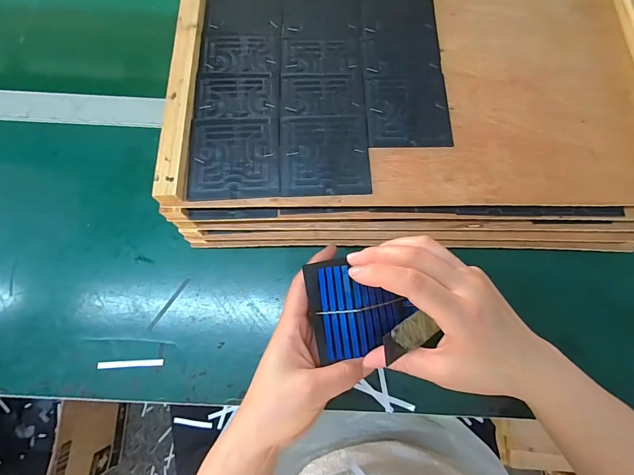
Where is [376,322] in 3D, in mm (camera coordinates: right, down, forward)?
(47, 66, 287)

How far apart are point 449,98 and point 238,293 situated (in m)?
0.295

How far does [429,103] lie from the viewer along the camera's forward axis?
1.082ft

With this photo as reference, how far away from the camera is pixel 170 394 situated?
37.4 centimetres

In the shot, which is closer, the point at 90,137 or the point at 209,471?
the point at 209,471

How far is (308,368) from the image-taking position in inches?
11.11

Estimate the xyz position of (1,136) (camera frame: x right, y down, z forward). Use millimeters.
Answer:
(-376, -122, 422)

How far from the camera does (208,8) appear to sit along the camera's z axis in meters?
0.355

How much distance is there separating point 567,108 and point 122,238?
482 mm

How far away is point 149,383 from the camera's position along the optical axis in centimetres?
37.6

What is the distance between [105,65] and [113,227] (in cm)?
37.3

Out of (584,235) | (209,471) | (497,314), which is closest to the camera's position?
(497,314)

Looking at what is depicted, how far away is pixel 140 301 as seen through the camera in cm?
39.1

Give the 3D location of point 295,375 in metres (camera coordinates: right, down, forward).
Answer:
(-0.016, 0.101, 0.275)

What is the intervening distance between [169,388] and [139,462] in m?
0.842

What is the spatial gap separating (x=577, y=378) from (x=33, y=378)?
0.493m

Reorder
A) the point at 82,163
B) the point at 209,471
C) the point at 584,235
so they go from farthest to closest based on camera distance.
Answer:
the point at 82,163, the point at 584,235, the point at 209,471

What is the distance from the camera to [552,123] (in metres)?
0.324

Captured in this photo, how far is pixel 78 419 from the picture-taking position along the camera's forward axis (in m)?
0.816

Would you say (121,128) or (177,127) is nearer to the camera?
(177,127)

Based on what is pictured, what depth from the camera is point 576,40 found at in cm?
35.0

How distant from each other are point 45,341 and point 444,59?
1.656 ft

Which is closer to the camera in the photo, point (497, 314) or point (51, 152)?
point (497, 314)
